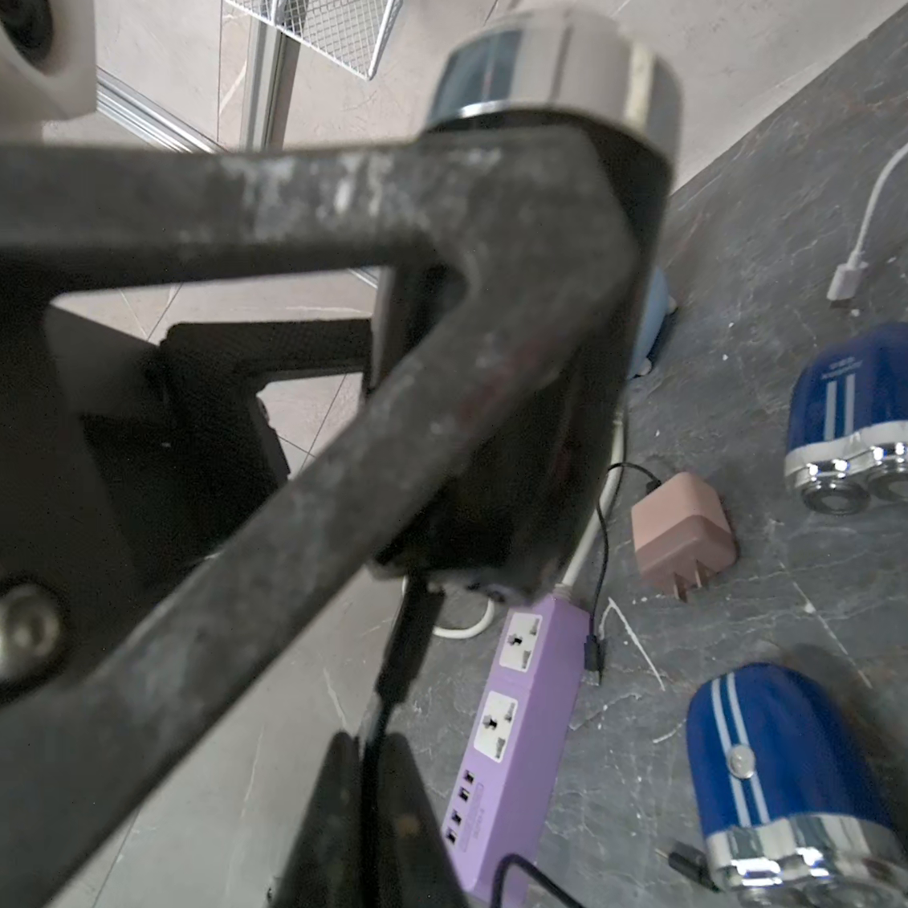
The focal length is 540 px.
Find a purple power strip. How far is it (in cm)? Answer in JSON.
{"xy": [526, 715], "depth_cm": 30.8}
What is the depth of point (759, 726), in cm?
19.1
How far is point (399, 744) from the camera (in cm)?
9.0
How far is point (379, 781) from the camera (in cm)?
8.1
